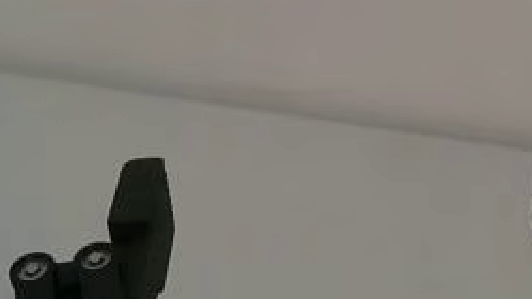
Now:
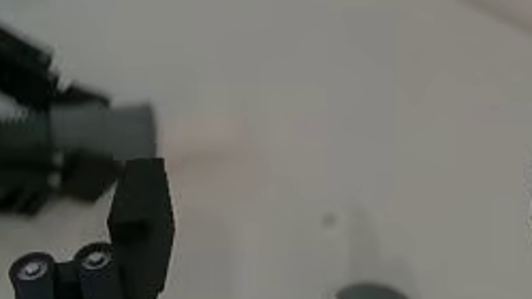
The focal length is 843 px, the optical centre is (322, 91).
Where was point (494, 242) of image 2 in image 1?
[345, 283]
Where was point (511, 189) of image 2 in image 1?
[354, 233]
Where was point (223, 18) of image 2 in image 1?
[52, 146]
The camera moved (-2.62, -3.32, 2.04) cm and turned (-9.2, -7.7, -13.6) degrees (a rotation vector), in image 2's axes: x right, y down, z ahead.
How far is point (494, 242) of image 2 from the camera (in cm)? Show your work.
Match in image 1: (345, 283)
Lens distortion: small
Without the rotation = (345, 283) rotated by (9.2, 7.7, 13.6) degrees = (427, 160)
Disparity in y = 160 - 242 = -82 px
Pixels from centre = 160 - 91 = 69 px
Depth = (focal length · move down - pixels from centre · move ahead) / disparity = (843 · (-3.32) - 69 · 2.04) / (-82) = (-2798.76 - 140.76) / (-82) = -2939.52 / (-82) = 35.8 cm
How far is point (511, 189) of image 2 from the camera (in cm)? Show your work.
Match in image 1: (354, 233)
Lens distortion: small
Without the rotation = (354, 233) rotated by (9.2, 7.7, 13.6) degrees = (448, 115)
Disparity in y = 115 - 189 = -74 px
Pixels from centre = 115 - 91 = 24 px
Depth = (focal length · move down - pixels from centre · move ahead) / disparity = (843 · (-3.32) - 24 · 2.04) / (-74) = (-2798.76 - 48.96) / (-74) = -2847.72 / (-74) = 38.5 cm
